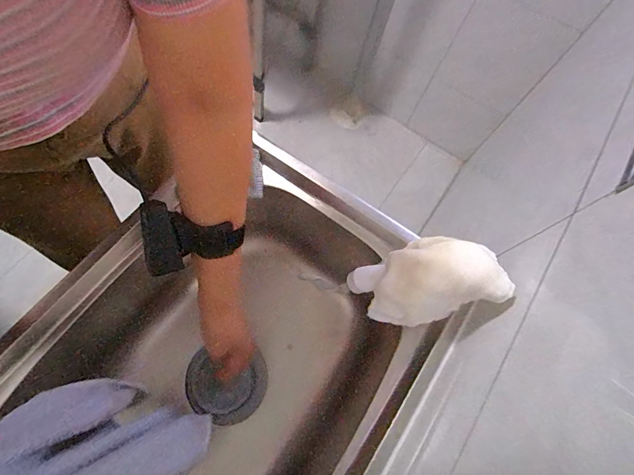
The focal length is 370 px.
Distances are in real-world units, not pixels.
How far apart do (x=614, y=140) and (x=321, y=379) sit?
928mm

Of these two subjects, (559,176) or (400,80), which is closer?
(559,176)

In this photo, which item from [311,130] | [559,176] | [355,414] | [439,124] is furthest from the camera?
[311,130]

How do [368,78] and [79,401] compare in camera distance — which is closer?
[79,401]

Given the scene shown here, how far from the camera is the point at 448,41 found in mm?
1143

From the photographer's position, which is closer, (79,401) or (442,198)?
(79,401)

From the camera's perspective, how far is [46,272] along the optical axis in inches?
41.89

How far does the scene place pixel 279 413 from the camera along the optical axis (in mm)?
501

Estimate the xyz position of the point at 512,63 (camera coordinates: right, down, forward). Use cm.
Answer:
(57.5, -51.6, 114.2)

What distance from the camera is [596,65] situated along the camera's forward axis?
3.116ft

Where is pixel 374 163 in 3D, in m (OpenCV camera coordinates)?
(0.228, -0.300, 1.521)

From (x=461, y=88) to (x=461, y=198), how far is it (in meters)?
0.380

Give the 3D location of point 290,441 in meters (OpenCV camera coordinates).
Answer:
(-0.037, 0.274, 0.488)

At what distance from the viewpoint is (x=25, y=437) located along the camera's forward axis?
0.842 ft

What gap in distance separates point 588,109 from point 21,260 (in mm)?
1623

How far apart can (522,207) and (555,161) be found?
0.168 metres

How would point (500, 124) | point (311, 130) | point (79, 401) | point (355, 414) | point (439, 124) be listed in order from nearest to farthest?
point (79, 401)
point (355, 414)
point (500, 124)
point (439, 124)
point (311, 130)

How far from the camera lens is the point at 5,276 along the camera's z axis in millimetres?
978

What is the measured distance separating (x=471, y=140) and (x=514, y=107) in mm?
175

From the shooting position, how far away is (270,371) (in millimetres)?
522

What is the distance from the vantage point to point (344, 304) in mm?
533

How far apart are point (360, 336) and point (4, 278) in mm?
1065

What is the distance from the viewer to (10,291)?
3.193 feet
